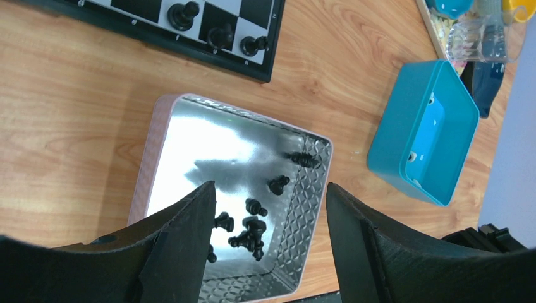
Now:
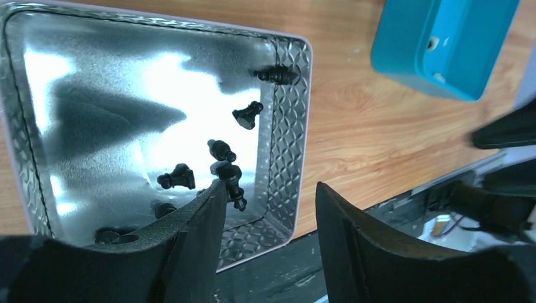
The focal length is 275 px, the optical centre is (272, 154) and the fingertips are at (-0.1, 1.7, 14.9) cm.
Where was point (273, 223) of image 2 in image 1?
[280, 277]
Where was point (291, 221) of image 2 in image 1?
[297, 276]
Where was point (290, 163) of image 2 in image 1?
[303, 226]
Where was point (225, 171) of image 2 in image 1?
[252, 224]
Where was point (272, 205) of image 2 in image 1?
[280, 262]
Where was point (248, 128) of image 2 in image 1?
[277, 194]
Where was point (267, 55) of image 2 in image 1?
[297, 145]
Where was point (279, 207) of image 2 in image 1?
[287, 263]
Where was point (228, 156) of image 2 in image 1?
[262, 211]
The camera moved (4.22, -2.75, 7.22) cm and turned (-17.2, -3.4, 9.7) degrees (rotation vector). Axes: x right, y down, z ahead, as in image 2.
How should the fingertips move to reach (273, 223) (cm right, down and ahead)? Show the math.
In image 1: (280, 277)
Lens distortion: small
With the camera's turn undone = (280, 277) rotated by (17.2, 3.4, -9.7) degrees = (308, 184)
Parallax in y = 184 − 223 = -39 px
Pixels from centre = 184 − 154 = 30 px
Depth = (focal length × move down − pixels from centre × move ahead) ÷ parallax = (275 × (-2.75) − 30 × 7.22) ÷ (-39) = (-756.25 − 216.6) ÷ (-39) = -972.85 ÷ (-39) = 24.9 cm
Right of the camera = (x − centre x) × depth ÷ focal length = (273 − 272) × 24.9 ÷ 275 = 0.1 cm
Down from the camera = (y − centre y) × depth ÷ focal length = (223 − 154) × 24.9 ÷ 275 = 6.2 cm
From the fingertips = (right, down, depth) − fingertips = (0.1, 6.2, 24.9) − (-0.1, 1.7, 14.9) = (0.2, 4.5, 10.0) cm
Between the fingers? no
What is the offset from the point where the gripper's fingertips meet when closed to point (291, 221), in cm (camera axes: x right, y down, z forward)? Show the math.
In image 1: (297, 276)
Lens distortion: small
With the camera's turn undone = (297, 276) rotated by (17.2, 3.4, -9.7) degrees = (323, 181)
Parallax in y = 181 − 221 = -40 px
Pixels from centre = 181 − 154 = 27 px
Depth = (focal length × move down − pixels from centre × move ahead) ÷ parallax = (275 × (-2.75) − 27 × 7.22) ÷ (-40) = (-756.25 − 194.94) ÷ (-40) = -951.19 ÷ (-40) = 23.8 cm
Right of the camera = (x − centre x) × depth ÷ focal length = (291 − 272) × 23.8 ÷ 275 = 1.6 cm
Down from the camera = (y − centre y) × depth ÷ focal length = (221 − 154) × 23.8 ÷ 275 = 5.8 cm
From the fingertips = (right, down, depth) − fingertips = (1.6, 5.8, 23.8) − (-0.1, 1.7, 14.9) = (1.7, 4.1, 8.9) cm
Between the fingers? no
